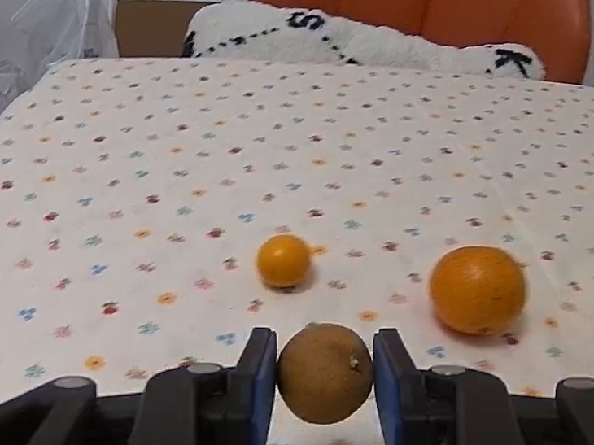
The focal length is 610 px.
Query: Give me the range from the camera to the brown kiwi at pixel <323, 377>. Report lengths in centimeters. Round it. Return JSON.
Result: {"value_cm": 14}
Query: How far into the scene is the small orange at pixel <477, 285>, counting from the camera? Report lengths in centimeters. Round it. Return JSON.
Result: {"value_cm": 24}
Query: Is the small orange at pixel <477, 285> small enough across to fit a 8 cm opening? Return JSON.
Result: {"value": true}
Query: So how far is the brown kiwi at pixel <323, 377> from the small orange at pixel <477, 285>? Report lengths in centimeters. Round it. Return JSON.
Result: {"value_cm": 12}
